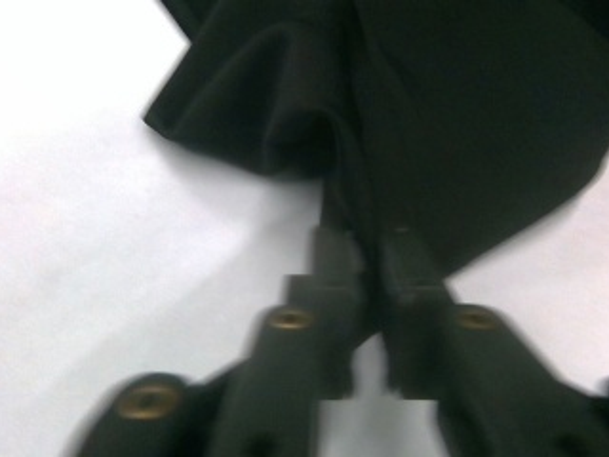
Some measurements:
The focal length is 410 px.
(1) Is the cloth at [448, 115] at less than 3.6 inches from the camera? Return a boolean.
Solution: false
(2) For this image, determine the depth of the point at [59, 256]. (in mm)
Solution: Looks like 108 millimetres.
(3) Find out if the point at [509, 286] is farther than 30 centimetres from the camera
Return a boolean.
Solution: false
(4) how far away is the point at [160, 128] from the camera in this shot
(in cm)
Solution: Roughly 11.5 centimetres from the viewpoint.
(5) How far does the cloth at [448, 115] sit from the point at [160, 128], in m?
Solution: My estimate is 0.084 metres.
